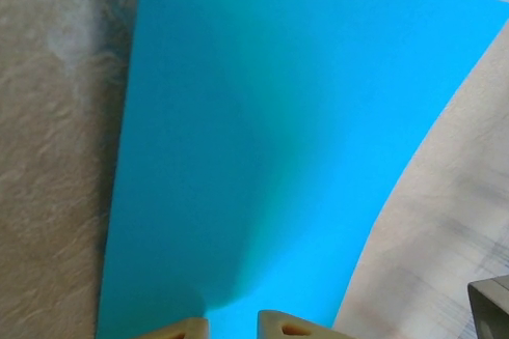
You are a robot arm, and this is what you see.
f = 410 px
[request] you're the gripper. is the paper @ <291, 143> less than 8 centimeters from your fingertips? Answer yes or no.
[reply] Yes
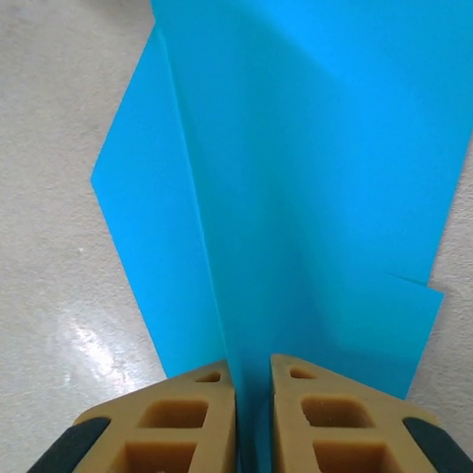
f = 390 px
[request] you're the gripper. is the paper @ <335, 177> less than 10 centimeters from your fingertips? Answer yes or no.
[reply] Yes
